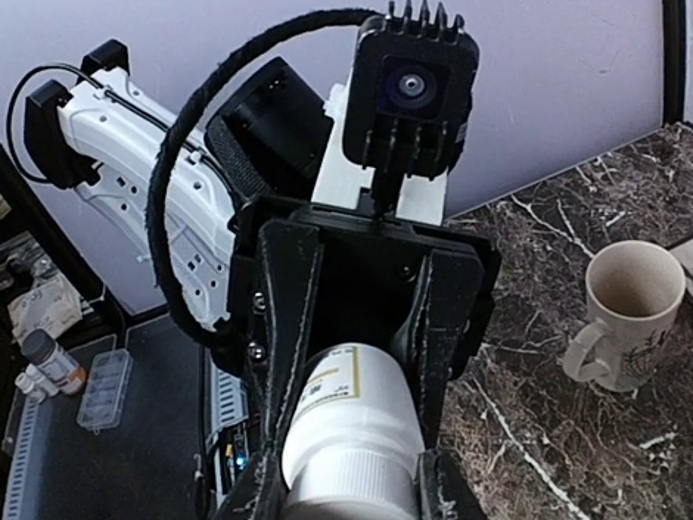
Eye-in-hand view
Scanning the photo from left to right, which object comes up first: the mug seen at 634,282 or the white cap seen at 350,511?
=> the white cap
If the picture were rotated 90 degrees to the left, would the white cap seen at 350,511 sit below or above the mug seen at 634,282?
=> below
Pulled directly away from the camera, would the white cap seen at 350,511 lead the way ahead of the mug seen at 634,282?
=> no
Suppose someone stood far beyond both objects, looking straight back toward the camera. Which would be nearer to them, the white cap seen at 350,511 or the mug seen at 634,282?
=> the mug
